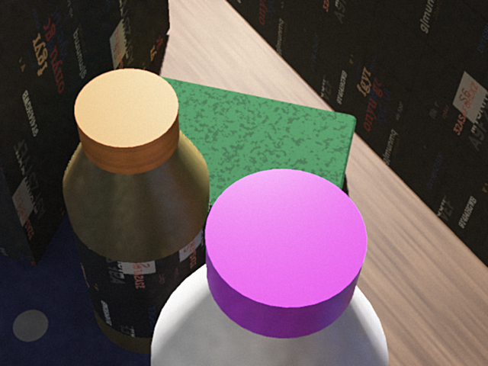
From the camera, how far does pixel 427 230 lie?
36.2cm

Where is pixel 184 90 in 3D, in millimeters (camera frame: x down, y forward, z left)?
(-41, 357, 26)

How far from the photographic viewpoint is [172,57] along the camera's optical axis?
0.419 m

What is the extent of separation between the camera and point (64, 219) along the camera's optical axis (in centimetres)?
35.7

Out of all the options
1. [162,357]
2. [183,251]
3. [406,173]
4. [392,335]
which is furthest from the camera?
[406,173]

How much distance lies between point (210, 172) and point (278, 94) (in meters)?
0.090

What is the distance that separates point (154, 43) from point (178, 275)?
0.167m

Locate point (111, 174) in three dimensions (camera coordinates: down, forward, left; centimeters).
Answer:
(-0.3, 24.2, 3.9)

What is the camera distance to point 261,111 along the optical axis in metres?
0.352

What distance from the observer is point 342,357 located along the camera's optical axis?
168mm

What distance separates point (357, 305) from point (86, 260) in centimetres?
12.9

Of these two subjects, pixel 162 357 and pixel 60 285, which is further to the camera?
pixel 60 285

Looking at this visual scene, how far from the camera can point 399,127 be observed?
0.694 m

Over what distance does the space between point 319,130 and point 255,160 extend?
3.2 centimetres

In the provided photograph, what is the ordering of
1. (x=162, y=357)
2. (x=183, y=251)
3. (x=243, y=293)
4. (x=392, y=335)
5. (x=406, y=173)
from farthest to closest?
(x=406, y=173) > (x=392, y=335) > (x=183, y=251) > (x=162, y=357) > (x=243, y=293)

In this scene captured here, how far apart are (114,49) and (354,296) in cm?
21.8

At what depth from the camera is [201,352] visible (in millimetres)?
170

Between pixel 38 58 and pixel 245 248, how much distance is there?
168 millimetres

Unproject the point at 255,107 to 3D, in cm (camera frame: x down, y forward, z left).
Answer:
(-3.3, 35.3, -0.5)

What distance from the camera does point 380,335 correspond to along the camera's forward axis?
0.191m

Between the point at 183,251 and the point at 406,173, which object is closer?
the point at 183,251

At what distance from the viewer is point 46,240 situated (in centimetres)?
34.5
